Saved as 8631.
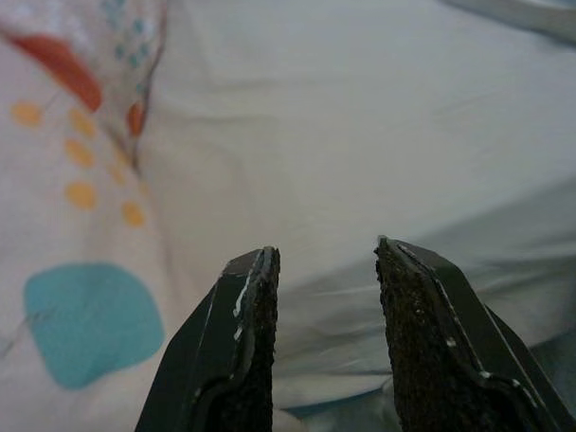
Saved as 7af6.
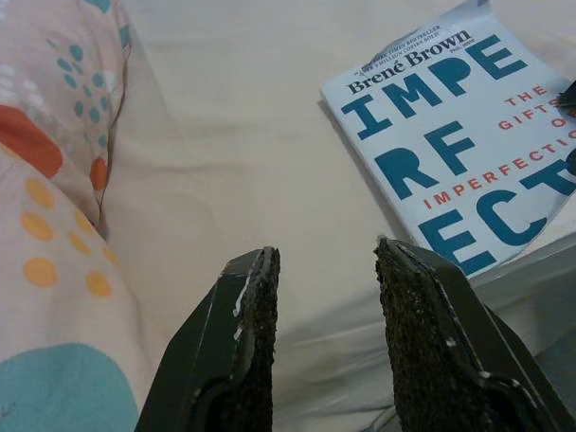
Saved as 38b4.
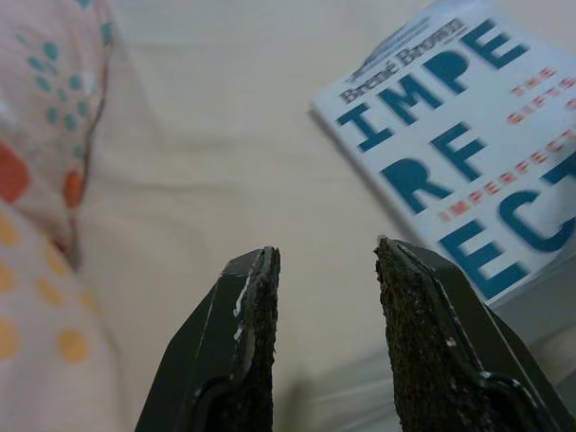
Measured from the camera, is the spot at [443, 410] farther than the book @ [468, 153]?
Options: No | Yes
No
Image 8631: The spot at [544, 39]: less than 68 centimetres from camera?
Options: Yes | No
Yes
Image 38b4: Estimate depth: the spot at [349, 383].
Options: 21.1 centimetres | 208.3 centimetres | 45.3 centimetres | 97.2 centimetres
21.1 centimetres
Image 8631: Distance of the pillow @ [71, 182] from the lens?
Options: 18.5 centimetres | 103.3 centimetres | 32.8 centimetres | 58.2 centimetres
18.5 centimetres
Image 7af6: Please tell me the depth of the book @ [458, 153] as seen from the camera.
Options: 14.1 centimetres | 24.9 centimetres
24.9 centimetres
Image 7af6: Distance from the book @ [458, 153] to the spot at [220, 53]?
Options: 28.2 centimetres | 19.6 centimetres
28.2 centimetres
